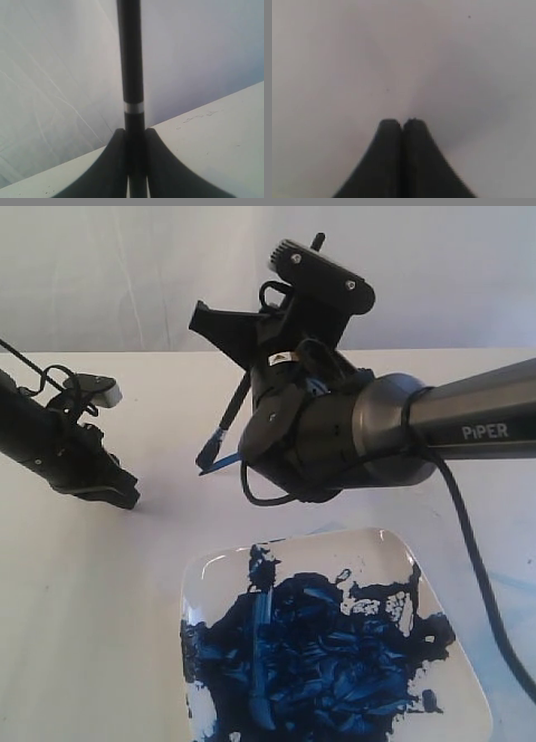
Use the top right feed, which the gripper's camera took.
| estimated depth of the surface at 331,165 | 133 millimetres |
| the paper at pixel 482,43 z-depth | 150 millimetres |
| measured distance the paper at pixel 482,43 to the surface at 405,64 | 31 millimetres |
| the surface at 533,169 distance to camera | 155 millimetres |
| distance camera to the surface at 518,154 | 154 millimetres |
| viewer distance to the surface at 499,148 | 151 millimetres |
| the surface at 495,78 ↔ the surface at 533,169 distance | 35 millimetres |
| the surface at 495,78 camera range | 151 millimetres |
